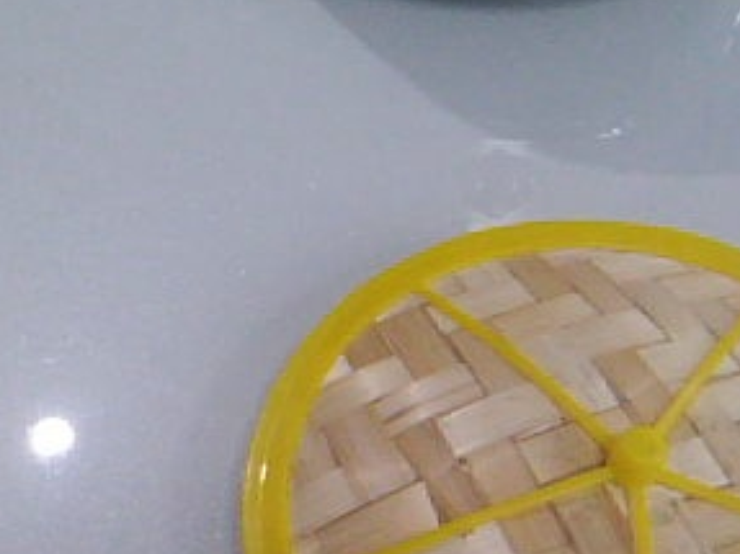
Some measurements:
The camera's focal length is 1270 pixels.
The distance between the lens and the flat woven lid at (622, 524) is 0.347 m.
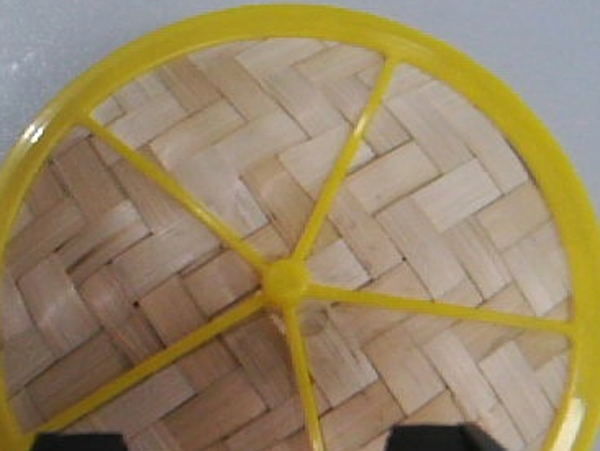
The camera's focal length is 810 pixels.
The distance between the lens and the flat woven lid at (289, 317) is 0.247 m.
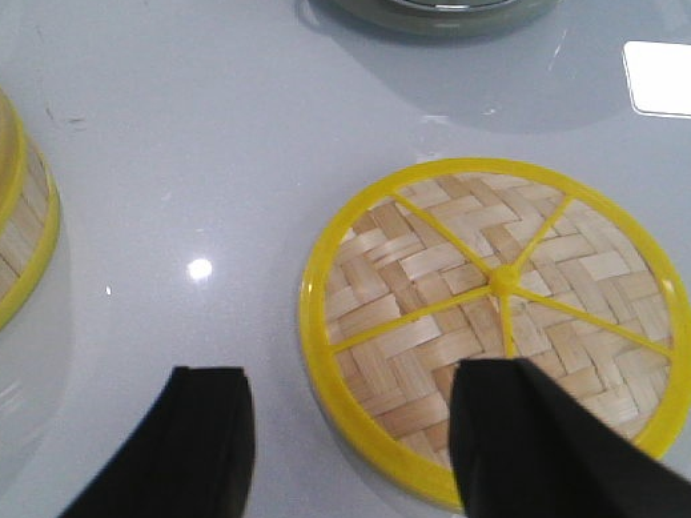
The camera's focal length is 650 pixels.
The distance between the lens and the flat woven lid at (498, 316) is 0.350 m.
